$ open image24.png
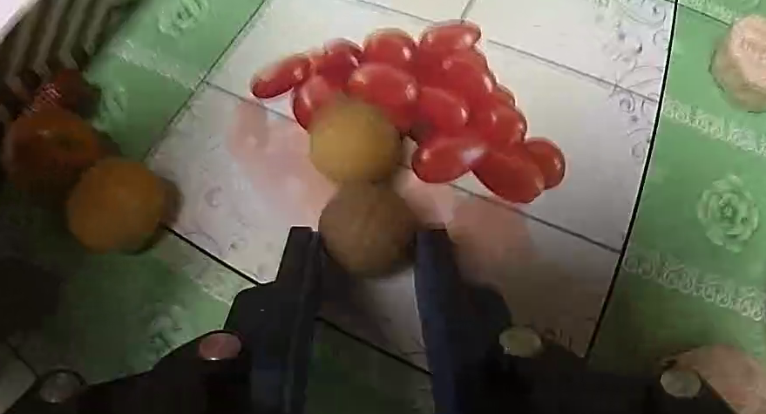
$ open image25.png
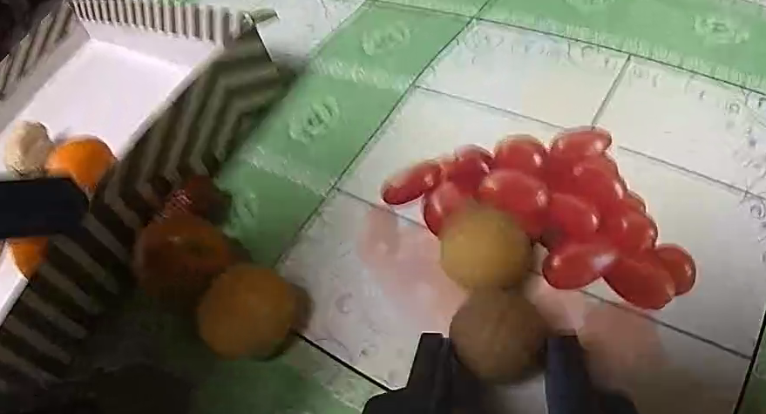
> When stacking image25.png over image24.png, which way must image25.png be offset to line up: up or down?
up
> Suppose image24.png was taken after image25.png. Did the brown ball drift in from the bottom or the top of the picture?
the bottom
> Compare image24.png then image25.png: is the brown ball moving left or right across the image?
right
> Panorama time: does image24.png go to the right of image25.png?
yes
